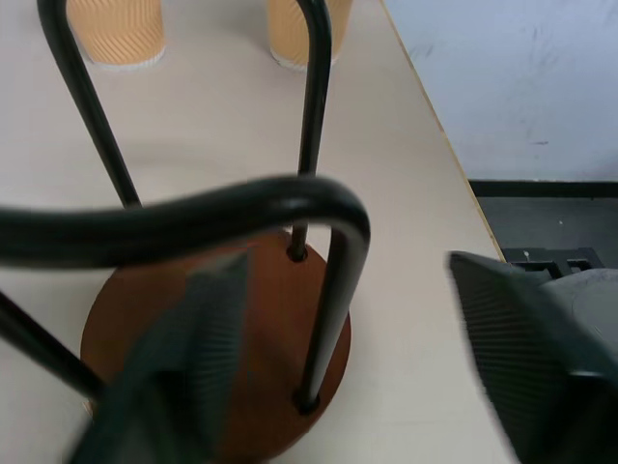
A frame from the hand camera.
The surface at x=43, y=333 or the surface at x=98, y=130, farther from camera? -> The surface at x=98, y=130.
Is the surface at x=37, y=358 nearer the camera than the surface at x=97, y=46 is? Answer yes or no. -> Yes.
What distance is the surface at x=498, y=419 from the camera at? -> 3.0 inches.
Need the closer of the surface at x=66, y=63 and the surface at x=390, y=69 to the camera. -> The surface at x=66, y=63.
